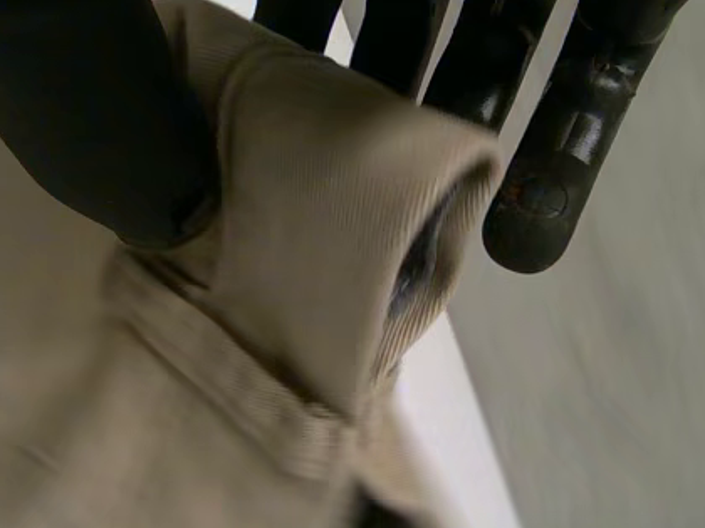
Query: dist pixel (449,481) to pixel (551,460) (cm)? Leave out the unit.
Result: 16
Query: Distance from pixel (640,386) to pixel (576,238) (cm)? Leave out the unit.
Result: 15
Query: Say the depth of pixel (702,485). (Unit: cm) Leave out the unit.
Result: 60
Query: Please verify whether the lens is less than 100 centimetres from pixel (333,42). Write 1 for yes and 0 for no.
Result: 1
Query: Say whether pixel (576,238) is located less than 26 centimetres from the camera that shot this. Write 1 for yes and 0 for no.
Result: 0
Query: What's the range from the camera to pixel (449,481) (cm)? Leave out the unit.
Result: 55
